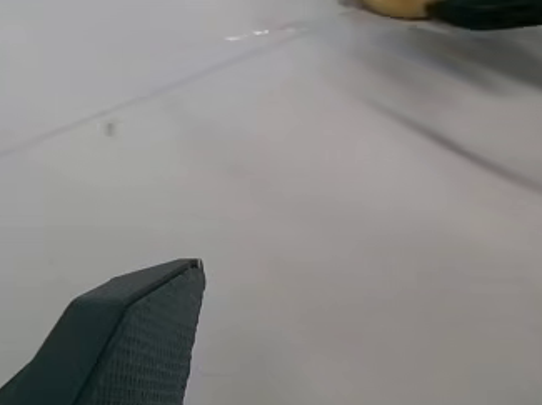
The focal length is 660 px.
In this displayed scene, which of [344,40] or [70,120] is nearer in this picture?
[70,120]

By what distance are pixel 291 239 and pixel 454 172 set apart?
0.232 ft

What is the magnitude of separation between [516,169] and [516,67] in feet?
0.28

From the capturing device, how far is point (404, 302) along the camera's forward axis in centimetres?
18.4

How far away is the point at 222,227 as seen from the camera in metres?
0.21

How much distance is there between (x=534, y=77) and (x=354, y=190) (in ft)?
0.41

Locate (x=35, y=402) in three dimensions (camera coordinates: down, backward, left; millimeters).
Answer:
(19, -66, 22)

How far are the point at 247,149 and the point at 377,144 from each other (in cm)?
4.9

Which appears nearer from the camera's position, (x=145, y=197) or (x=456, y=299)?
(x=456, y=299)

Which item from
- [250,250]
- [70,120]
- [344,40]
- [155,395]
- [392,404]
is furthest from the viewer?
[344,40]

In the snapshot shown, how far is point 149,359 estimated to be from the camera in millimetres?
82

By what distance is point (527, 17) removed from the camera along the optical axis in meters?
0.30

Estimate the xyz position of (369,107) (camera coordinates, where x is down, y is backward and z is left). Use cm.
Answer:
(-3.9, -27.2, -4.1)

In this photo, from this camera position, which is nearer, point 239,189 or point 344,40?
point 239,189

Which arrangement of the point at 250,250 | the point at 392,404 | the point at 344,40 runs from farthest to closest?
1. the point at 344,40
2. the point at 250,250
3. the point at 392,404

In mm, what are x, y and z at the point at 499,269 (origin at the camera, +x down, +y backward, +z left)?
(20, -194, -70)

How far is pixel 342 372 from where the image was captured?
0.17m

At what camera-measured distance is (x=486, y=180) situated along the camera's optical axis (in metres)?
0.23

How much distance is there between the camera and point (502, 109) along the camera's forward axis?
0.27 m

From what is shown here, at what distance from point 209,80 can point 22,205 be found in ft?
0.33

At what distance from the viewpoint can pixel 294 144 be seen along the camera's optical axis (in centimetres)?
25.1

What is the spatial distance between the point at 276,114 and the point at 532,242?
11.5 cm

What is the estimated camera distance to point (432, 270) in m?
0.19
